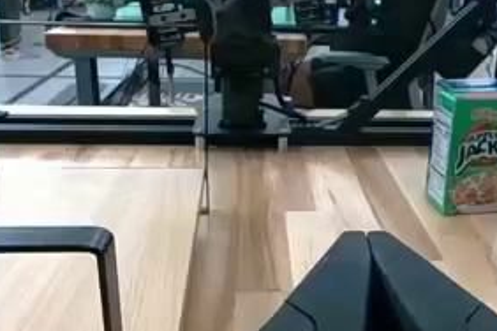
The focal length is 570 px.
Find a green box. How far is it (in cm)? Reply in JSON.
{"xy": [478, 110], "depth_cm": 55.9}
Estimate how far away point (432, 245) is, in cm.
53.1
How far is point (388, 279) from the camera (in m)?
0.085
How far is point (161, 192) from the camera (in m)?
0.497
